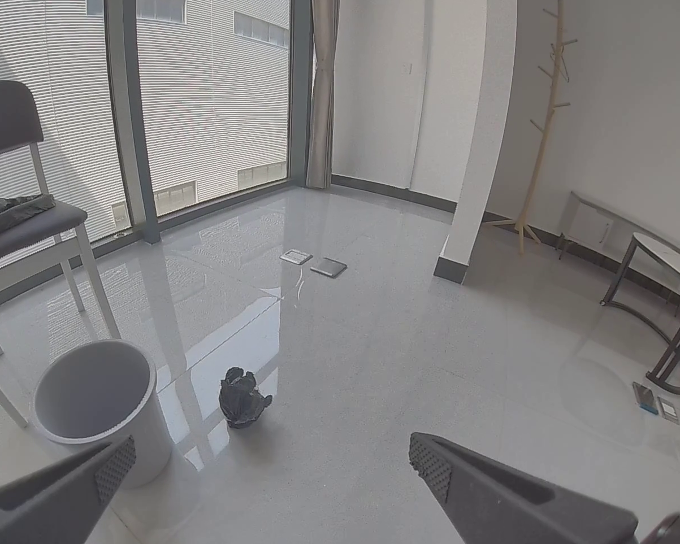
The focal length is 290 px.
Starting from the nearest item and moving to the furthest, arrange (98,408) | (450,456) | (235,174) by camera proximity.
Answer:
(450,456), (98,408), (235,174)

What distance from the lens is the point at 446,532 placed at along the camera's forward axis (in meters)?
0.449

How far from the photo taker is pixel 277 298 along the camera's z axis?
1043 millimetres

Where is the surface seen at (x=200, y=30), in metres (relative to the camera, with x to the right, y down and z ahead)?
(-0.711, -1.428, 1.290)

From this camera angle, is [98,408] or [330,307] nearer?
[98,408]

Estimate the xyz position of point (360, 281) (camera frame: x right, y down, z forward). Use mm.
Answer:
(85, 39, 1236)

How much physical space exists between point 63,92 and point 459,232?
1.838 metres

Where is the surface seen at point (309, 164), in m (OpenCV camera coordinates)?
(-0.230, -0.901, 2.381)

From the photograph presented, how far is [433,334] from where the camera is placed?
3.271 feet

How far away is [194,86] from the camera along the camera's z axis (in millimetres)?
1397

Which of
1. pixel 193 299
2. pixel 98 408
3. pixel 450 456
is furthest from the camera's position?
pixel 193 299

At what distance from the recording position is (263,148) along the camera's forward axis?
2110mm

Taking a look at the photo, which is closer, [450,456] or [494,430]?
[450,456]

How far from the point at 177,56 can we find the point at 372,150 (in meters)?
1.634

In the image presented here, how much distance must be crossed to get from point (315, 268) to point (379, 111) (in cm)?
167.1

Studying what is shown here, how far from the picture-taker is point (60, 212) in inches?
17.28

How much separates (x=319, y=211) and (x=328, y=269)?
79.4 cm

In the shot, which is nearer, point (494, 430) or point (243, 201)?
point (494, 430)

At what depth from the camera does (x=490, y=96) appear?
1.026 meters

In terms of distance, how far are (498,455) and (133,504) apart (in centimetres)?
82.3

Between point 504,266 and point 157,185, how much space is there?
1986 millimetres

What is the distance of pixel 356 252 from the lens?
4.817 ft

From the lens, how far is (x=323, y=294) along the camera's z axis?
110.9cm
